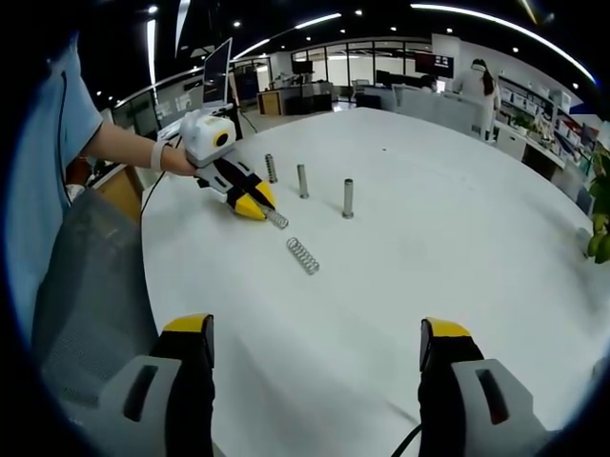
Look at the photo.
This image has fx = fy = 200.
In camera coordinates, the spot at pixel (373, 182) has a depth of 36 cm.
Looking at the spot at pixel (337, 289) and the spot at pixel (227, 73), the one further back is the spot at pixel (227, 73).
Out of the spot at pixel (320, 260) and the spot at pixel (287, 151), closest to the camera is the spot at pixel (320, 260).
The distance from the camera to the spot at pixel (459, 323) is 16 cm.
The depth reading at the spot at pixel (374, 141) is 53 cm.
